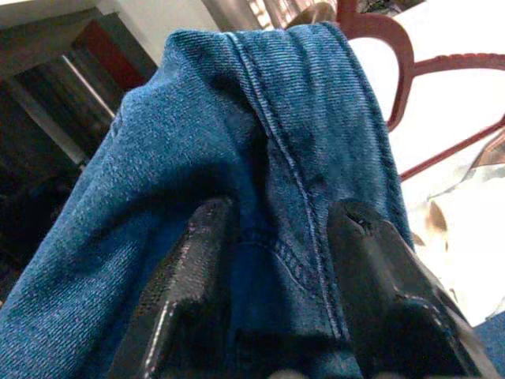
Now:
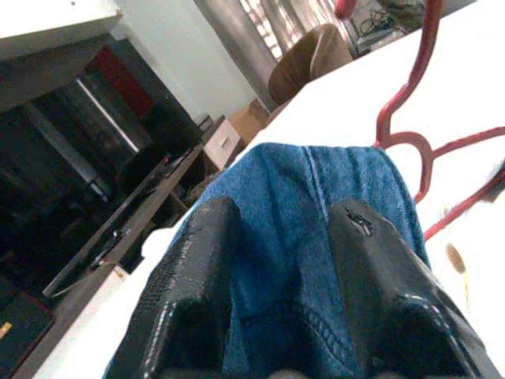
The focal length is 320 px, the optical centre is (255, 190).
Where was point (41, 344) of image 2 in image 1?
hidden
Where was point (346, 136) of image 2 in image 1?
hidden
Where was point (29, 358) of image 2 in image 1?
hidden
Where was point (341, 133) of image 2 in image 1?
hidden
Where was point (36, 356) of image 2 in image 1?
hidden
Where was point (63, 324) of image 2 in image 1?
hidden
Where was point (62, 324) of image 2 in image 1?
hidden
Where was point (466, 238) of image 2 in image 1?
[450, 200]
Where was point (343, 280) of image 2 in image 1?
on the gripper
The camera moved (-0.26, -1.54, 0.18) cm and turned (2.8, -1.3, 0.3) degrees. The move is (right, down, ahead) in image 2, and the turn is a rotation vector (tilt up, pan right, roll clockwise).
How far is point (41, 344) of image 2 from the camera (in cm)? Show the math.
Same point in image 1: hidden, so can't triangulate
Estimated depth: about 107.4 cm
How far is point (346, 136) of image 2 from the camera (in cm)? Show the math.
Same point in image 1: hidden, so can't triangulate
Estimated depth: about 54.5 cm
